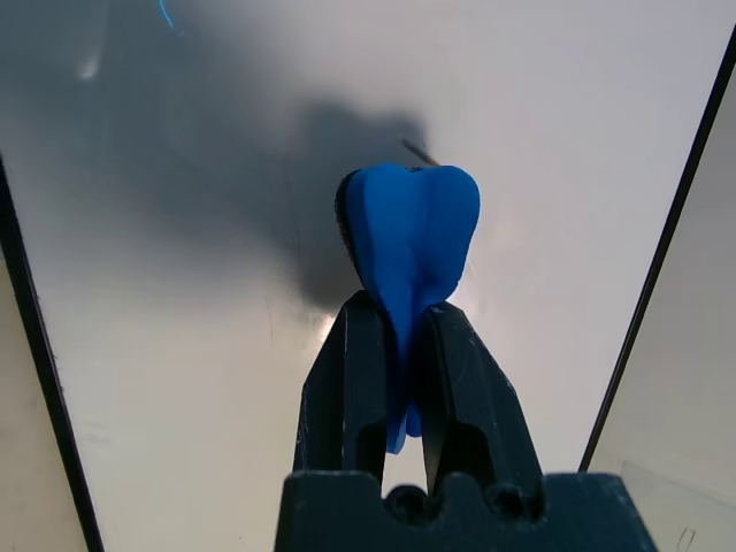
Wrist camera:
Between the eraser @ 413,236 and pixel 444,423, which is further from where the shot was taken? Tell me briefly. the eraser @ 413,236
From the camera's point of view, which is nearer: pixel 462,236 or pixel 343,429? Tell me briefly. Pixel 343,429 is closest.
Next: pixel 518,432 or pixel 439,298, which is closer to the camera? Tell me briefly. That would be pixel 518,432.
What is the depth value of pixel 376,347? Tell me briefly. I'd say 0.093 meters.
